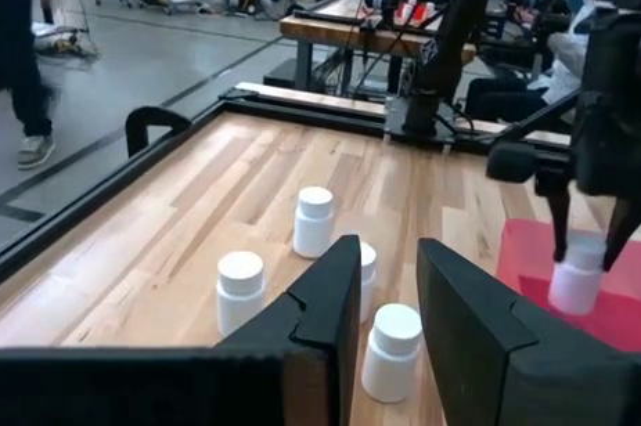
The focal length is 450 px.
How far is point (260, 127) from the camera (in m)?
0.792
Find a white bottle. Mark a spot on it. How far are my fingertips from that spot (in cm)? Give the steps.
Where the fingertips would meet: pixel (395, 261), depth: about 11.0 cm
White bottle: pixel (395, 336), depth: about 31.7 cm
Forward = object depth - fingertip depth = 31.7 - 11.0 = 20.7 cm
Right of the fingertips: about 1.9 cm
Down from the fingertips: about 8.9 cm
Straight-line distance = sqrt(forward^2 + right^2 + down^2) = sqrt(20.7^2 + 1.9^2 + 8.9^2) = 22.6 cm
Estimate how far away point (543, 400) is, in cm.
5.4
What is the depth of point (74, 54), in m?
3.669
